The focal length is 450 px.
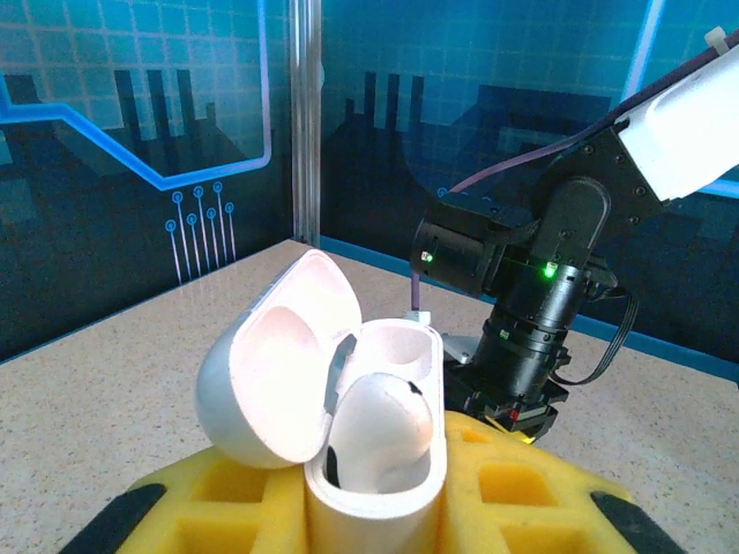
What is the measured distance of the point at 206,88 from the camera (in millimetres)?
643

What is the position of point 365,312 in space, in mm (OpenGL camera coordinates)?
(-6, -50, -631)

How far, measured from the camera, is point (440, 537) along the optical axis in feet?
0.219

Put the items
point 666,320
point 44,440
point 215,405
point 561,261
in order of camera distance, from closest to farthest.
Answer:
point 215,405 → point 561,261 → point 44,440 → point 666,320

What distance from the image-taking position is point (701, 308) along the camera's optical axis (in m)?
0.577

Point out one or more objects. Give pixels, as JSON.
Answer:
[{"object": "open charging case", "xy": [346, 392]}]

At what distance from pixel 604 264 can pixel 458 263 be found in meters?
0.097

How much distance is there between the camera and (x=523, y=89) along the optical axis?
60.6cm

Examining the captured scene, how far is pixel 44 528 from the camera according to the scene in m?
0.332

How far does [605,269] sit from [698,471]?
25.5 cm

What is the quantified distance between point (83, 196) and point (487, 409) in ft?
1.731

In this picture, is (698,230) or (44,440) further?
(698,230)

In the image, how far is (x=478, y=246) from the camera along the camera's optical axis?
0.319 metres

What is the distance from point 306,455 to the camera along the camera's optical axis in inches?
2.75

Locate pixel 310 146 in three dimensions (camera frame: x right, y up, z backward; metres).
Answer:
(-0.108, 0.237, -0.815)

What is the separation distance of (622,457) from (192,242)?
0.627 metres

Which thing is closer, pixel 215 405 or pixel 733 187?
pixel 215 405

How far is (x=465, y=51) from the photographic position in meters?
0.630
